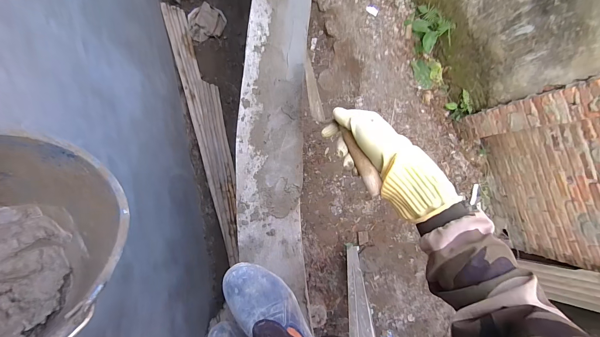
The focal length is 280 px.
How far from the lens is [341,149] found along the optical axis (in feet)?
1.483

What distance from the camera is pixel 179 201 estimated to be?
196.6cm

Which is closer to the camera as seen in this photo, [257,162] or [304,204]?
[257,162]

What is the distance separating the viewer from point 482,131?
241.0cm

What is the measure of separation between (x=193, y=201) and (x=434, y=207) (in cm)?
224.4

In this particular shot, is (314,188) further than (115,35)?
Yes

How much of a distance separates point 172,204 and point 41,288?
155.5 cm

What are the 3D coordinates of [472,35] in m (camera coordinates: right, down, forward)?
(1.386, -1.069, 2.276)

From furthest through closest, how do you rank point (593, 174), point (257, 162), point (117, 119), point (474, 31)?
point (474, 31) → point (593, 174) → point (117, 119) → point (257, 162)

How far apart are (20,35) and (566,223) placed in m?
3.211

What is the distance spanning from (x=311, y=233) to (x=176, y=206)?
3.981 feet

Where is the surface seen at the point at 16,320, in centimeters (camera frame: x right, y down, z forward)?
(-33.5, 18.0, 33.6)

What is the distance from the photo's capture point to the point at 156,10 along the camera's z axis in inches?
91.49

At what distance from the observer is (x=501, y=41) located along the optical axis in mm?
2075

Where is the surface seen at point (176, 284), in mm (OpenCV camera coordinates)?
(-735, 691, 1697)

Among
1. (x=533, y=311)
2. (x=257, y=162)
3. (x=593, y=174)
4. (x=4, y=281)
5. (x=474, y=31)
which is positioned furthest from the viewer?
(x=474, y=31)

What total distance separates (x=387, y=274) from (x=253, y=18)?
2562 mm

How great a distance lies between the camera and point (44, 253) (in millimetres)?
380

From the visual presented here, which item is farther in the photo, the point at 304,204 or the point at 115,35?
the point at 304,204

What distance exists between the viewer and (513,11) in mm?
1917

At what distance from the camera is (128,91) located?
4.970 ft

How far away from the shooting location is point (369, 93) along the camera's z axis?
274.1 cm

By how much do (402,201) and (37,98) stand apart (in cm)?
106.0
